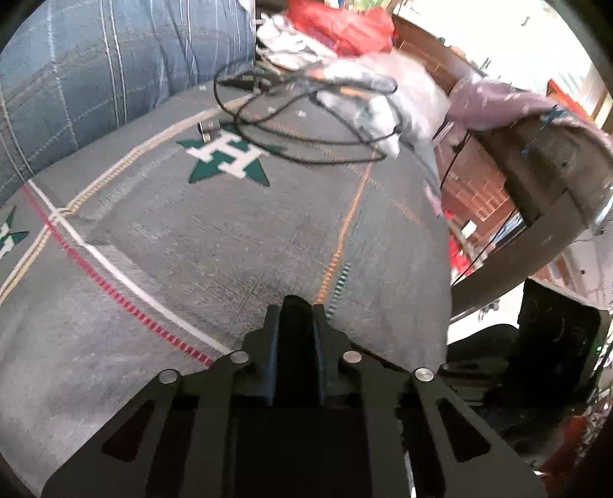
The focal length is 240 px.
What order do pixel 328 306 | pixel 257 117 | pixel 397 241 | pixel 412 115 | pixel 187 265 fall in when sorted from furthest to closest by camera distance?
pixel 412 115, pixel 257 117, pixel 397 241, pixel 328 306, pixel 187 265

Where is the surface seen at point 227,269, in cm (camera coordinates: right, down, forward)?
(-5.4, 1.4, 15.4)

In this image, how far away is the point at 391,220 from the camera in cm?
25.7

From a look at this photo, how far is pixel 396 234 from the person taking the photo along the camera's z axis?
0.810 feet

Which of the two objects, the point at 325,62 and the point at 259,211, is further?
the point at 325,62

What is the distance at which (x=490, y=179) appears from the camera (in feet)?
3.217

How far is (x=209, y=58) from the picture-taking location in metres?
0.296

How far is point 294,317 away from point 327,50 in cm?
56.4

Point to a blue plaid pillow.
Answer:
(96, 77)

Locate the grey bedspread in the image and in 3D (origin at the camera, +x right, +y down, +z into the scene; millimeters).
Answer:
[215, 238], at (-66, -8, 162)

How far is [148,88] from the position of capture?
0.224 meters

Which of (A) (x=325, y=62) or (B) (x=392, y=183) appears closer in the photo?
(B) (x=392, y=183)

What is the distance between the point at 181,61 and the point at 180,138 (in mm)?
194

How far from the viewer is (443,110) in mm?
359

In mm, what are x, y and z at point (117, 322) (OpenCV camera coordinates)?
(-115, 46, 104)

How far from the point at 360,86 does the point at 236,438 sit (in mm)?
476

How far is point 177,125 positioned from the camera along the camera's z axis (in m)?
0.227

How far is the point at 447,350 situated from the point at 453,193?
4.342ft

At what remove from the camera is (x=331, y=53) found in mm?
396
